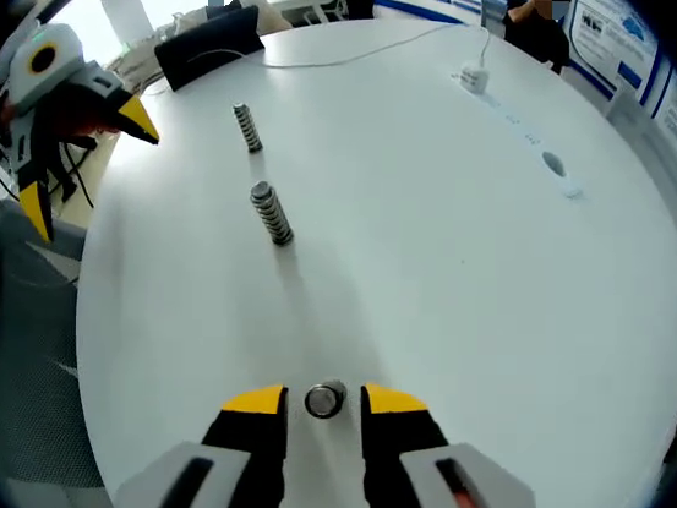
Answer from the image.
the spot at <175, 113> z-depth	324mm
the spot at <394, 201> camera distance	201mm
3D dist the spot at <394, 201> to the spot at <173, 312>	197mm
